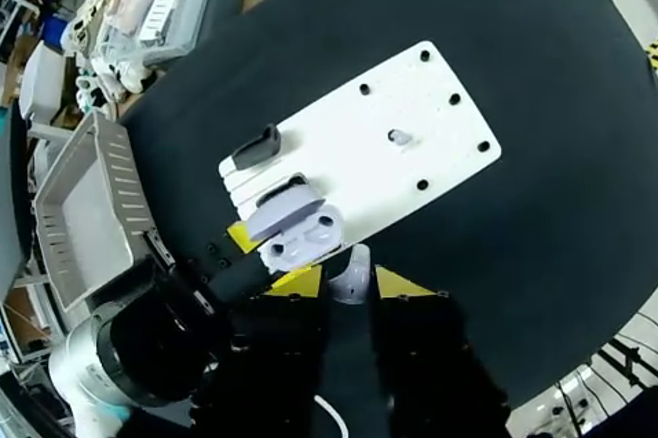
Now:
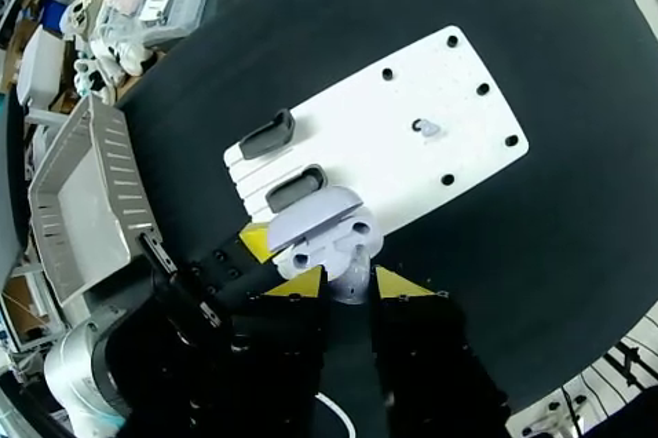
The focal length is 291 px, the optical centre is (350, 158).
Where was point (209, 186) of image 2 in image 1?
[206, 195]
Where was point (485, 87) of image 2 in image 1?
[456, 97]
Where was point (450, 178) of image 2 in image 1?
[424, 183]
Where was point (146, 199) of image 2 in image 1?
[148, 209]
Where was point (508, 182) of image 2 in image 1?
[482, 186]
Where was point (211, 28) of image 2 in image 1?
[205, 49]
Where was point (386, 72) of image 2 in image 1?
[363, 87]
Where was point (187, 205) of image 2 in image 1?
[186, 214]
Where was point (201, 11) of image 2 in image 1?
[197, 31]
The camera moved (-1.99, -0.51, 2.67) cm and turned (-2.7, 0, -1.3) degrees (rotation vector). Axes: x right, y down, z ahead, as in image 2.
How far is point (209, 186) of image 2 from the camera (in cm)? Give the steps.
Same point in image 1: (206, 195)
Lens distortion: too large to triangulate
Estimated depth ≈ 31.7 cm
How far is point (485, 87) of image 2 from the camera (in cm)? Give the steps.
Same point in image 1: (456, 97)
Lens distortion: too large to triangulate
Estimated depth ≈ 26.4 cm
